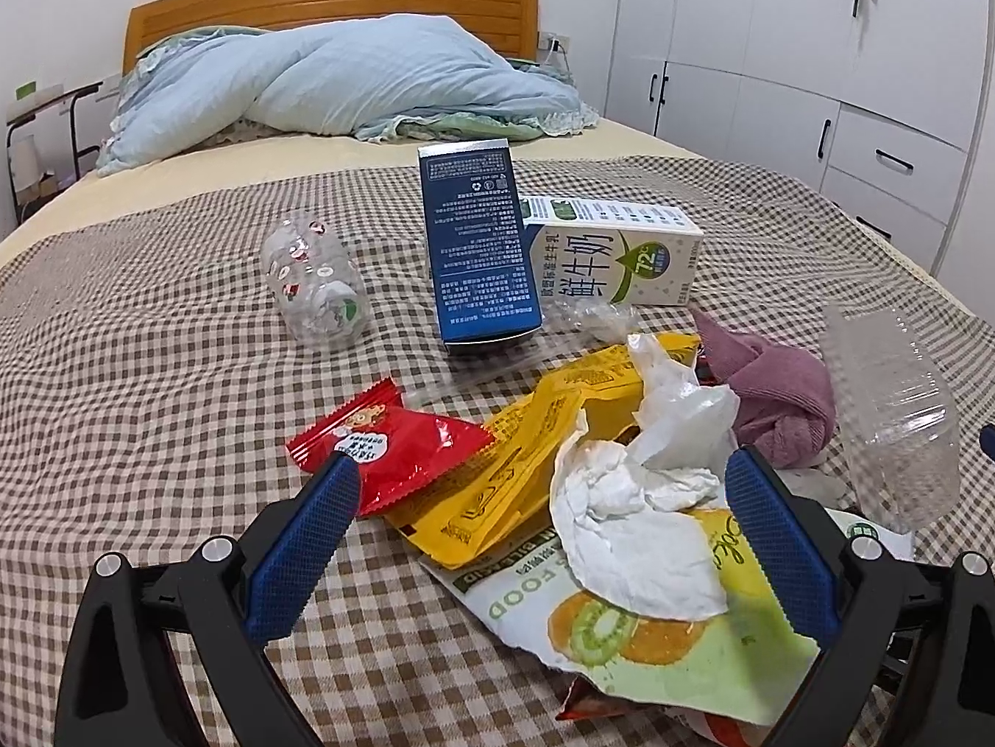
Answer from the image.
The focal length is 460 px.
To correct an aim that landed on the yellow wrapper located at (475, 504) when the white tissue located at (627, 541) was the target, which way in the image should it move, left or right? Answer: Right
If you edit the photo so the yellow wrapper and the white tissue trade places, would the yellow wrapper then be on the right or left of the white tissue? Answer: Right
